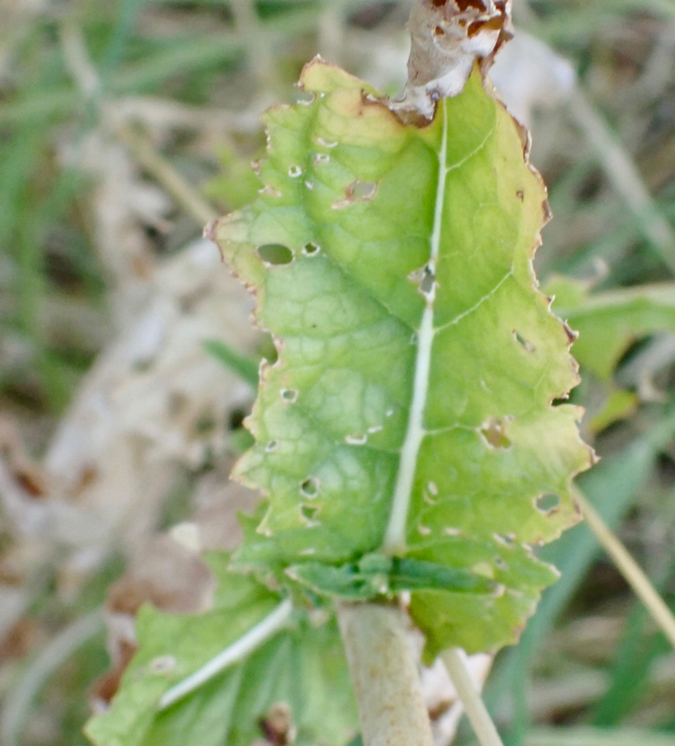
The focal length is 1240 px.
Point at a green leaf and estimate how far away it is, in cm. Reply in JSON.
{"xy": [406, 352], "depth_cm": 13.3}
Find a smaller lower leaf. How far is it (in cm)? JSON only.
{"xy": [386, 578], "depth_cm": 13.8}
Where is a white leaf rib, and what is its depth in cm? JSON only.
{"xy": [420, 375], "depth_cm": 13.4}
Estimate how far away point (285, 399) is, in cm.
13.3
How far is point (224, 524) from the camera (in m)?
0.18
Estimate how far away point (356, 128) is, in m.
0.12
